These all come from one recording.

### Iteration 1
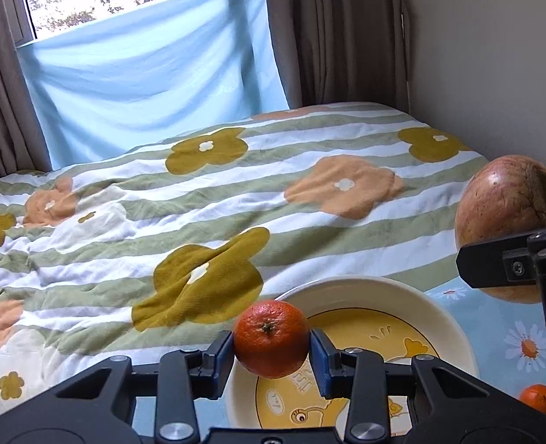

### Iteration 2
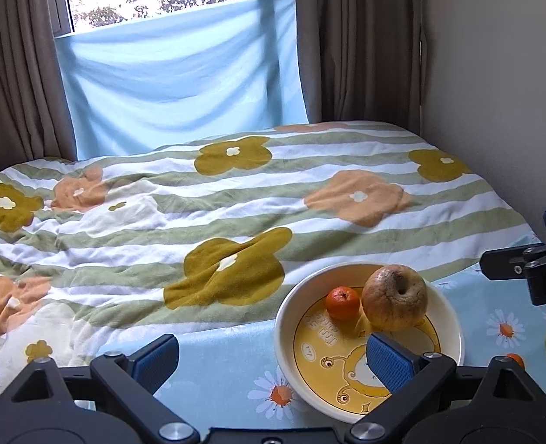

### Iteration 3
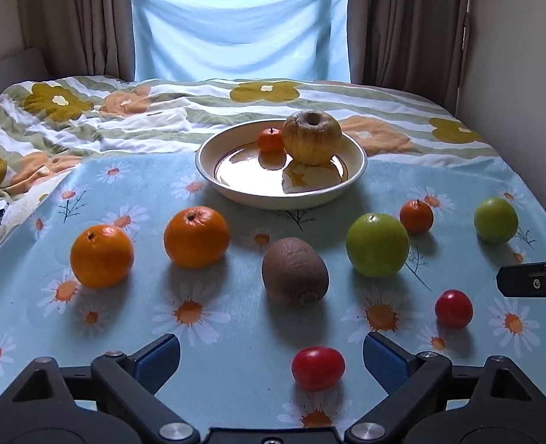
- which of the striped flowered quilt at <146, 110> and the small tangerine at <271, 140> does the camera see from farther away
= striped flowered quilt
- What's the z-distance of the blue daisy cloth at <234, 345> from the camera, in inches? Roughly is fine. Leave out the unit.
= 9
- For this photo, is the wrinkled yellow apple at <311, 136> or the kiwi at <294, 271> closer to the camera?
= kiwi
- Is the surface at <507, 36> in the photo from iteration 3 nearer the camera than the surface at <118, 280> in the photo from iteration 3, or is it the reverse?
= surface at <118, 280> in the photo from iteration 3
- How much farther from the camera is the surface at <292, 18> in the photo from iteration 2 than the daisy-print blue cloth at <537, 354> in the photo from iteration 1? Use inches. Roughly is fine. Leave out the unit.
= 41
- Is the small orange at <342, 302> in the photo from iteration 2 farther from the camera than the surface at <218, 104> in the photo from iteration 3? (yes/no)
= no
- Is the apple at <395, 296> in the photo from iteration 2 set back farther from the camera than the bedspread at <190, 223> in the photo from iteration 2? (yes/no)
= no
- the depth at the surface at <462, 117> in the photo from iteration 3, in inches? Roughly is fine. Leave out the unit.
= 51
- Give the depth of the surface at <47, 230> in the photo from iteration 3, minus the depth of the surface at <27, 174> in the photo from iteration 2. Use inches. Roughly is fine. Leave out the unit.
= -29
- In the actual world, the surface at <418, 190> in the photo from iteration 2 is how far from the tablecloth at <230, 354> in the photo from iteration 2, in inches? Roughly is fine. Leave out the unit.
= 30
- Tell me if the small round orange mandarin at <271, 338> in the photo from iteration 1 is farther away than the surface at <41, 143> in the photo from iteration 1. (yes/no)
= no
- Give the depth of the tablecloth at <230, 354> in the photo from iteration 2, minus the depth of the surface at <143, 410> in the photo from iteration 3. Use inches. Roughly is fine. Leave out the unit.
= 10
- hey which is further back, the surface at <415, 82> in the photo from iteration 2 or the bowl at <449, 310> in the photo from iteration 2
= surface at <415, 82> in the photo from iteration 2
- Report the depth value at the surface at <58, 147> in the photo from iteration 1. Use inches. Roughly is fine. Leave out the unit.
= 50
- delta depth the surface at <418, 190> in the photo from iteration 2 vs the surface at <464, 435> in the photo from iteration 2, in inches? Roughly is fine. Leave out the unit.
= 33
